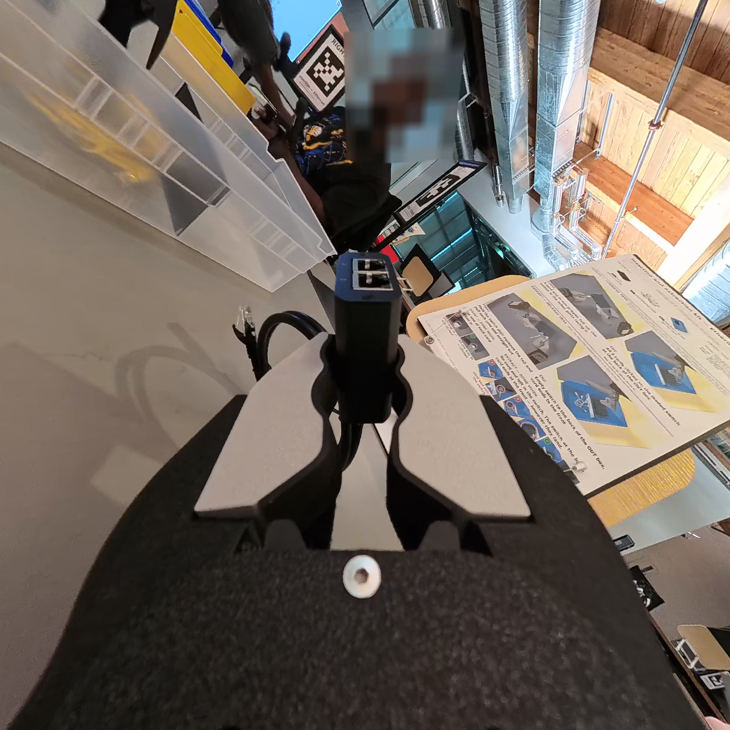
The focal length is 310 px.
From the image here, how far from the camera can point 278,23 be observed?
2.74 m

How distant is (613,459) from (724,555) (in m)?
6.45

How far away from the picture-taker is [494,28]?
2.93m

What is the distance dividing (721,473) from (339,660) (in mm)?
6067

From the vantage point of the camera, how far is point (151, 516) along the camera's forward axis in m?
0.06

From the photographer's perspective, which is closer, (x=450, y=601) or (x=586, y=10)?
(x=450, y=601)

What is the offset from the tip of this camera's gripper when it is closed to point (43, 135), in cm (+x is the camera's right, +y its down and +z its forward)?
(-21.1, -14.0, 5.8)

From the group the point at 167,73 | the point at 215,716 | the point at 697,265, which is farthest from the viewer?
the point at 697,265

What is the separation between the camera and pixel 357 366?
0.10 metres

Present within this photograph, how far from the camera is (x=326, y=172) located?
1225mm

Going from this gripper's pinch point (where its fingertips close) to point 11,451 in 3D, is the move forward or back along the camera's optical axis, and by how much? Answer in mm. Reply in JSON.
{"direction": "back", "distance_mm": 21}

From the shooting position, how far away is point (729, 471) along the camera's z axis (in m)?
3.79

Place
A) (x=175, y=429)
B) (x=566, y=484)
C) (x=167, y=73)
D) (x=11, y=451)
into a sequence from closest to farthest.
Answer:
(x=566, y=484)
(x=11, y=451)
(x=175, y=429)
(x=167, y=73)

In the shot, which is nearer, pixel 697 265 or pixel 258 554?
pixel 258 554

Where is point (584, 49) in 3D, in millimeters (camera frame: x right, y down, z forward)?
(1829, -2629, 2556)

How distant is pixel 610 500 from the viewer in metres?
0.33

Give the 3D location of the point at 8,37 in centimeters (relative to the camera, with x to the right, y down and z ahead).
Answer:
(-18.9, -17.3, 16.2)

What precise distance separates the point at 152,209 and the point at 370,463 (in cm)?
33.5

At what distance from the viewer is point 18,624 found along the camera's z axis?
0.329 ft

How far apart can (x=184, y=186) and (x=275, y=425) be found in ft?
0.89

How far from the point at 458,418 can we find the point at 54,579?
6.14 inches

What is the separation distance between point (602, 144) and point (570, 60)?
1418 mm

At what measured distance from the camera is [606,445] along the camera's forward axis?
35.7cm

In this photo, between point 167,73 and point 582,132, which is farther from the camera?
point 582,132

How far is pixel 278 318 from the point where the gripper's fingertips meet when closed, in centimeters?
7.0

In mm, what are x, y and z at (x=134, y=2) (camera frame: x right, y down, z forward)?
(-170, -267, 226)

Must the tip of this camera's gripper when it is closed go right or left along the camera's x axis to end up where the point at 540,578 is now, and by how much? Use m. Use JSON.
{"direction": "right", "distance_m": 0.030}
